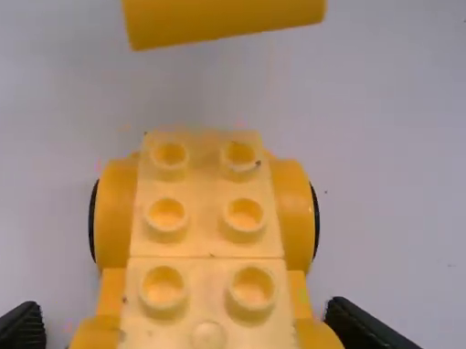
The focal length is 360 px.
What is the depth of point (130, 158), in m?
0.10
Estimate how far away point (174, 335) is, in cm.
6.1
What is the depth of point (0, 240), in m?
0.12
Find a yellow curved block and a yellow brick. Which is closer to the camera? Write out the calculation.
Yellow curved block: pixel (293, 195), depth ≈ 8.5 cm
Yellow brick: pixel (209, 339), depth ≈ 6.1 cm
Compare the depths: 6.1 < 8.5
Answer: yellow brick
